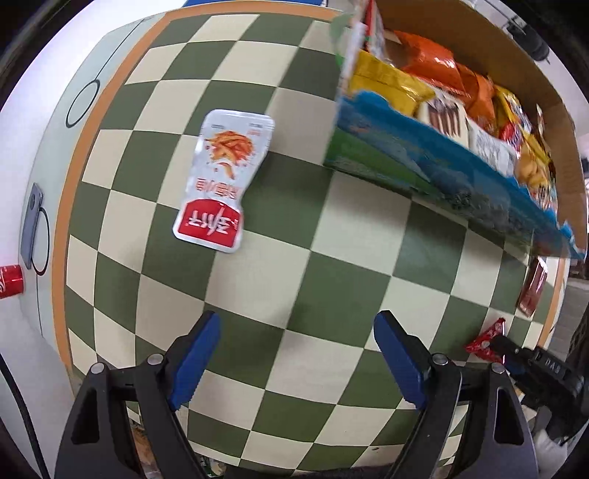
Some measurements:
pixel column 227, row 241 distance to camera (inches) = 7.5
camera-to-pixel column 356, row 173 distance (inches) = 7.2
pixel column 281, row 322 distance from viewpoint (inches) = 7.8
